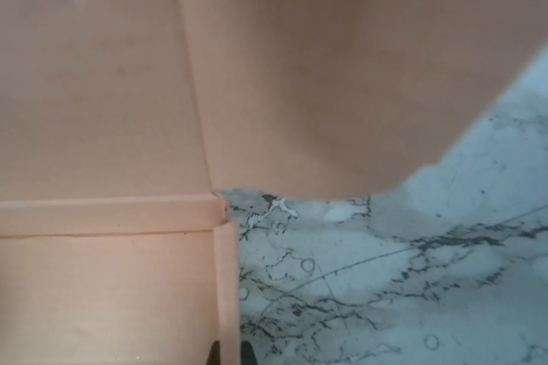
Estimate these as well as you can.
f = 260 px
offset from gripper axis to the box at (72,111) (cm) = left: 3.3, up: 8.2
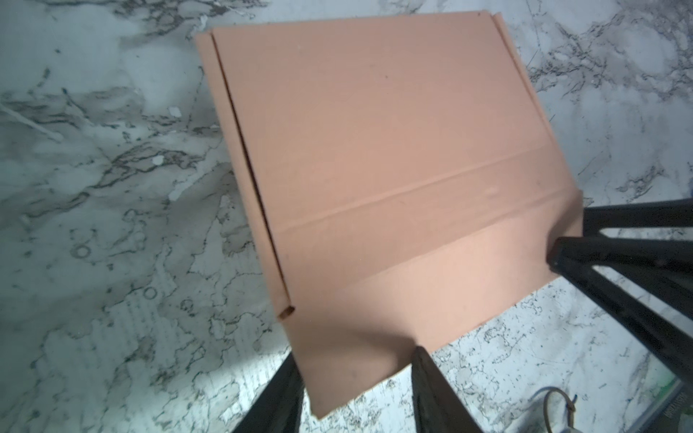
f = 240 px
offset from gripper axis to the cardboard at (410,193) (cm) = right: 2.1, up: 5.6
